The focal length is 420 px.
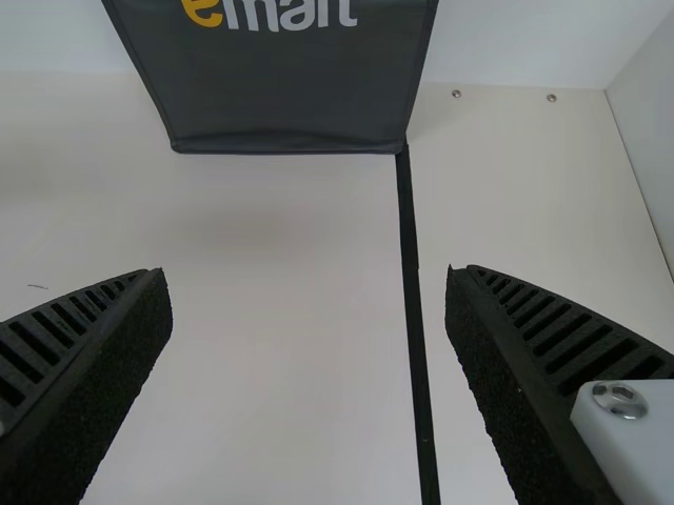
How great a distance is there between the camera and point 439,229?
0.49 meters

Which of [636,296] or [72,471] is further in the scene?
[636,296]

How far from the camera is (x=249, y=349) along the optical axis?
0.42 meters

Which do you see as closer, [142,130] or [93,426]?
[93,426]

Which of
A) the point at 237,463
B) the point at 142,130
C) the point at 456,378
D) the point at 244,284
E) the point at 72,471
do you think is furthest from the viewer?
the point at 142,130

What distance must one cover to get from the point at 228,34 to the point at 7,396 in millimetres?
372

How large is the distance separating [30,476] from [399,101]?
465 mm

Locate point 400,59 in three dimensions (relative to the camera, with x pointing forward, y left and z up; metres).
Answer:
(0.408, -0.062, 0.191)

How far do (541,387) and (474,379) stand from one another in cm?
2.5

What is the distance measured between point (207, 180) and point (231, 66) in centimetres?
15.2

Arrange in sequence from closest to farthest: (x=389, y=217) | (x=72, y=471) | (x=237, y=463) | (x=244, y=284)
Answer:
1. (x=72, y=471)
2. (x=237, y=463)
3. (x=244, y=284)
4. (x=389, y=217)

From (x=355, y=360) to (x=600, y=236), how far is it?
0.34 meters

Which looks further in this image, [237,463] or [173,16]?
[237,463]

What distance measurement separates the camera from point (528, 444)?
70 mm

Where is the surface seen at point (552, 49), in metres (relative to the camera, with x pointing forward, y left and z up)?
(0.548, -0.287, 0.271)

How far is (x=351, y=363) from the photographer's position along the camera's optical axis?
423 millimetres

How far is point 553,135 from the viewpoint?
1.854 feet

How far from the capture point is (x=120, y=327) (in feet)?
0.29

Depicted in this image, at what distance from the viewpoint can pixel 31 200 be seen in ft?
1.60

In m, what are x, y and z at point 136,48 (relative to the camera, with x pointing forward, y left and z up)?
(0.394, 0.194, 0.196)

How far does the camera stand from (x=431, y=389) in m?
0.41

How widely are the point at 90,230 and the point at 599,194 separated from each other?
627mm

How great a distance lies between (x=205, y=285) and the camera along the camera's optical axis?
452 millimetres
